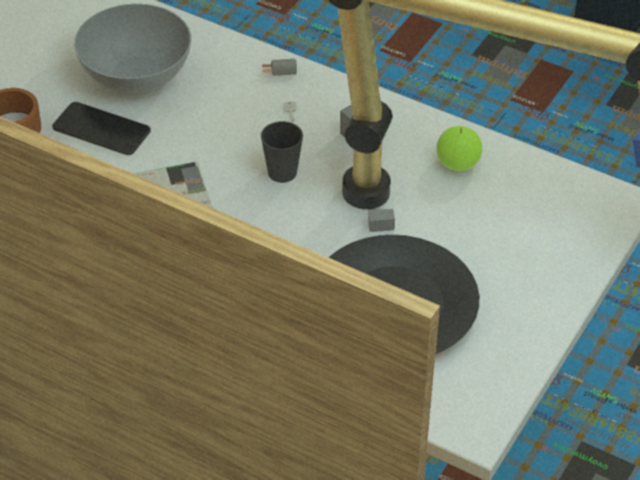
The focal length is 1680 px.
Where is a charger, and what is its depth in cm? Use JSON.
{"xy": [281, 67], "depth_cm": 281.7}
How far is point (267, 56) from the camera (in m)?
2.87
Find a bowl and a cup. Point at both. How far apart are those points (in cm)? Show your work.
Bowl: pixel (133, 47), depth ≈ 286.4 cm
Cup: pixel (282, 150), depth ≈ 259.1 cm
Difference in the image plane ≈ 32.2 cm
Depth difference = 286.4 − 259.1 = 27.3 cm
Distance = √(difference in the image plane² + depth difference²) = √(32.2² + 27.3²) = 42.2 cm
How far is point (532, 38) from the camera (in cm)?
234.4
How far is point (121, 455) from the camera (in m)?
2.22
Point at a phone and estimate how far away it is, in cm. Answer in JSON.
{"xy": [101, 128], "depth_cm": 272.8}
